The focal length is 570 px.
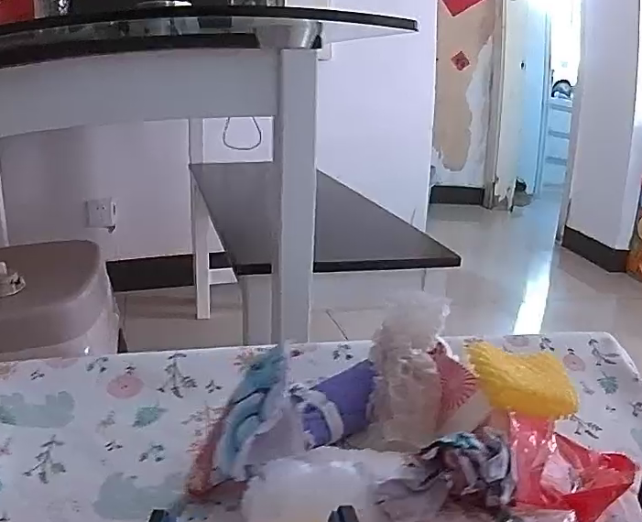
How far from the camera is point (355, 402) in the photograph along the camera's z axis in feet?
1.07

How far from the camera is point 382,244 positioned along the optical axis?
831 millimetres

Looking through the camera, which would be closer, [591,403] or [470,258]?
[591,403]

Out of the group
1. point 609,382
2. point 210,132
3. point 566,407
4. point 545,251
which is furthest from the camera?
point 545,251

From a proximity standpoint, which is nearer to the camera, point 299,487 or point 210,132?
point 299,487

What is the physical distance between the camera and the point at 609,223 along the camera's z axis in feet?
7.94

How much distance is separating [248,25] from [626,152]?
230.0cm

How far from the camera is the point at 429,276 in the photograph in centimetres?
79.2

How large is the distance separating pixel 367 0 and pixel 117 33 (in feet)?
4.81

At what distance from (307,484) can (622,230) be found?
2577 millimetres

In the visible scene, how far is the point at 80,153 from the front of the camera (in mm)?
1635

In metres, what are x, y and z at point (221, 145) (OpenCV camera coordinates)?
(-0.288, -0.353, 1.655)

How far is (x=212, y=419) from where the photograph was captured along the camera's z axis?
1.111ft

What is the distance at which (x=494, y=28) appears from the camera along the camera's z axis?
10.231 ft

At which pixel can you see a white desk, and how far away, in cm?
(41, 72), 50.0 cm

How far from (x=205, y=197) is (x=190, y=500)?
884 millimetres

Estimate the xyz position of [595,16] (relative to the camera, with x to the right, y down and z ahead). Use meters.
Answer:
(1.280, -1.200, 2.246)

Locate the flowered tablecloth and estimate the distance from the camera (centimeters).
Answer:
(41, 486), 26.3 centimeters

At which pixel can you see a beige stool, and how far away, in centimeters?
[5,320], 50.9 centimeters

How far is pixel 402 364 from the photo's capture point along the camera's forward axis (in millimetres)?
316
